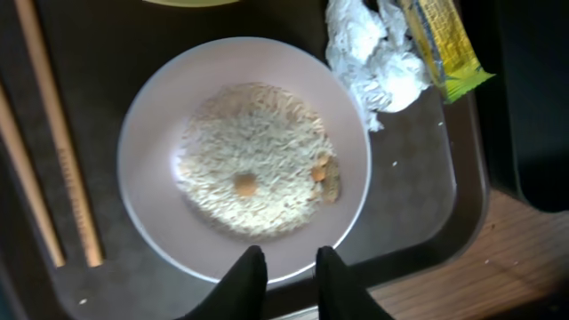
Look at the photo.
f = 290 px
Along the horizontal axis, is the green-yellow sachet to the left of the gripper? True or false?
Answer: false
Does the rice scraps lie more than 4 centimeters from the gripper's line of approach? True or false?
Answer: false
how far and which way, in camera directions (left/right, up/down, forward/back), is the rice scraps at (253,160) from the white bowl at (146,133)? [cm]
Answer: right by 4.9 centimeters; down by 1.3 centimeters; forward by 2.7 centimeters
To drag the crumpled napkin at (373,53) across to the rice scraps, does it go up or down in the image?
Answer: down
To get the crumpled napkin at (373,53) over to the rice scraps, would it have to go right or left in the image?
Answer: left
Would a 17 centimeters advance along the gripper axis move the fingertips beyond the level of the green-yellow sachet? True or false?
Answer: true
Down or up in the picture: which way must the green-yellow sachet go to end up at the rice scraps?
Answer: down
